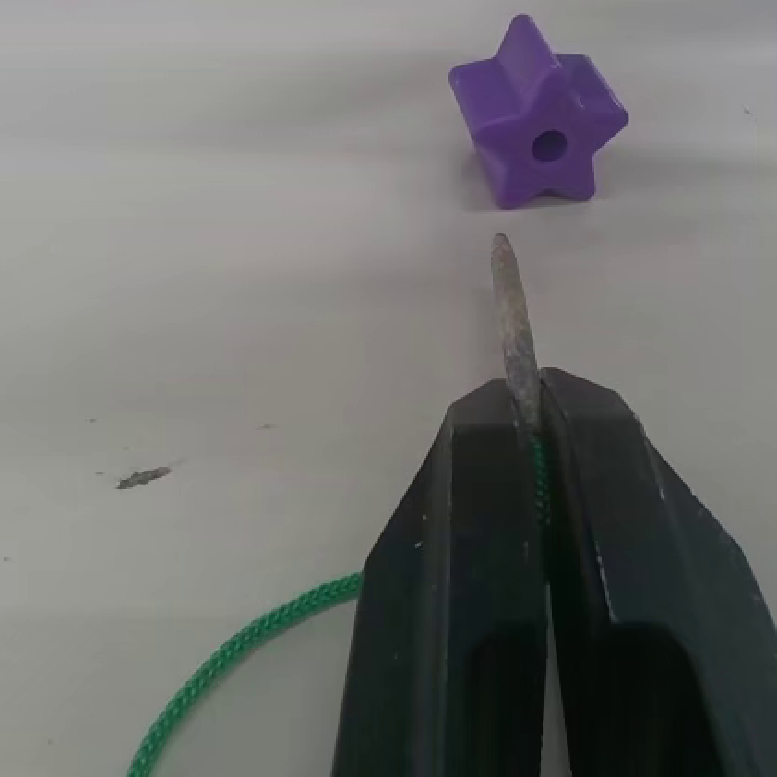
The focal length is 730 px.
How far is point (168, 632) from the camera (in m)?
0.093
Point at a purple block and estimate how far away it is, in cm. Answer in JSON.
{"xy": [536, 111], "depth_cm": 14.4}
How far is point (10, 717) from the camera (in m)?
0.087
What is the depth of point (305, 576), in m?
0.098
